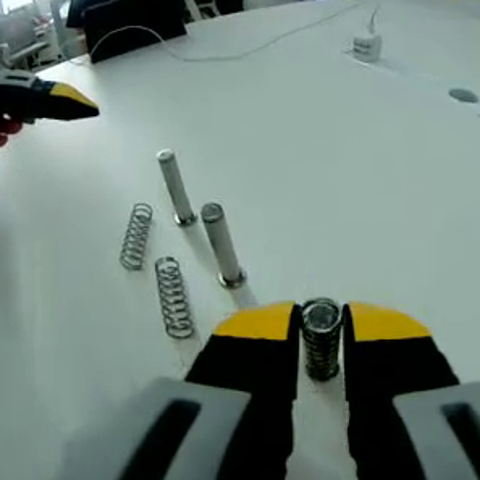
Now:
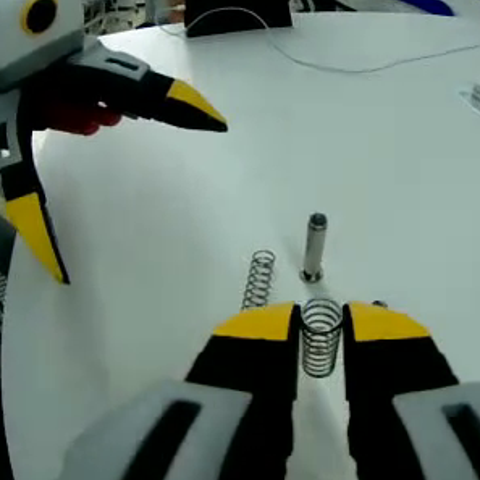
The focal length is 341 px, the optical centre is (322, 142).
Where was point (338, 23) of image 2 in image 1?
[229, 22]
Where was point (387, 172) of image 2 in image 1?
[264, 127]
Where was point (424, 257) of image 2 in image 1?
[300, 189]
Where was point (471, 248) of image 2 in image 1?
[351, 173]
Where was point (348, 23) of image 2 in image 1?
[239, 20]
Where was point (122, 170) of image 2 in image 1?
[36, 177]
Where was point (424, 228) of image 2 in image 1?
[300, 165]
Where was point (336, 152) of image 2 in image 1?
[218, 122]
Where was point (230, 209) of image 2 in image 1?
[122, 184]
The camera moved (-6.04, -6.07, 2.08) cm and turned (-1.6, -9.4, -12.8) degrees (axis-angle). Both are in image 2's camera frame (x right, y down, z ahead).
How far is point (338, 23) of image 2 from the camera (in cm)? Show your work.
Match in image 1: (229, 22)
Lens distortion: too large to triangulate
Estimated depth ≈ 76.4 cm
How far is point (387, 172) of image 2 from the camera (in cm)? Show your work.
Match in image 1: (264, 127)
Lens distortion: small
With the camera's turn undone = (264, 127) rotated by (1.6, 9.4, 12.8) degrees = (326, 112)
Parallax in x = 326 - 387 = -61 px
Pixels from centre = 326 - 322 = 4 px
Depth = (focal length × move right - pixels from centre × move ahead) / parallax = (341 × (-6.04) - 4 × 2.08) / (-61) = (-2059.64 - 8.32) / (-61) = -2067.96 / (-61) = 33.9 cm
